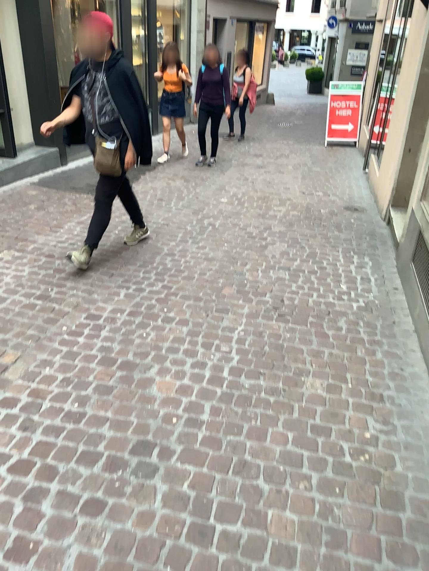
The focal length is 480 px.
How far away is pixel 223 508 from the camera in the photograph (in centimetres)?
169

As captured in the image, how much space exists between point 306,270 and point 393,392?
1.55m

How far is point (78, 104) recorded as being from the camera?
349cm

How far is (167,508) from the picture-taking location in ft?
5.54

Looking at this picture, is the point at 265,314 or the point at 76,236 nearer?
the point at 265,314

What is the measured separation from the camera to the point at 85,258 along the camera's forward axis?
3.59 m

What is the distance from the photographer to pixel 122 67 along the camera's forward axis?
3326 mm

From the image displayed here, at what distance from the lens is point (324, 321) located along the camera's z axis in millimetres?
3008

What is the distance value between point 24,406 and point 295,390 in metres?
1.28

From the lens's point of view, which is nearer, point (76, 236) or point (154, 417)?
point (154, 417)

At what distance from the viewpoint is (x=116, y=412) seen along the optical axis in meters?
2.15

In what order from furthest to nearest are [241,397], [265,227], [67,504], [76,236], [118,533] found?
[265,227] > [76,236] > [241,397] > [67,504] > [118,533]

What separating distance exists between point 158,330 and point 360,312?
1.33 metres

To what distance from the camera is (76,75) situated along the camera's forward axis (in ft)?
11.4

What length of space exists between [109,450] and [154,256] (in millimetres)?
2140

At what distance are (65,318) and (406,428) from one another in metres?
1.98

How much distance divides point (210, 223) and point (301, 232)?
0.89m

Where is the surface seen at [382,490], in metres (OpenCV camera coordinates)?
(0.63, 0.80, 1.79)

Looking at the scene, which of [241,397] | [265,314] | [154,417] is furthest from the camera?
[265,314]

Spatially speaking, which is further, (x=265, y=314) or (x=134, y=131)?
(x=134, y=131)

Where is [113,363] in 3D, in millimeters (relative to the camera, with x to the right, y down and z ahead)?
(-525, 445, 2506)

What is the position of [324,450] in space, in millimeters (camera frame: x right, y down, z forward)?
(456, 709, 1965)

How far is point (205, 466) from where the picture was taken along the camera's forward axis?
188 centimetres
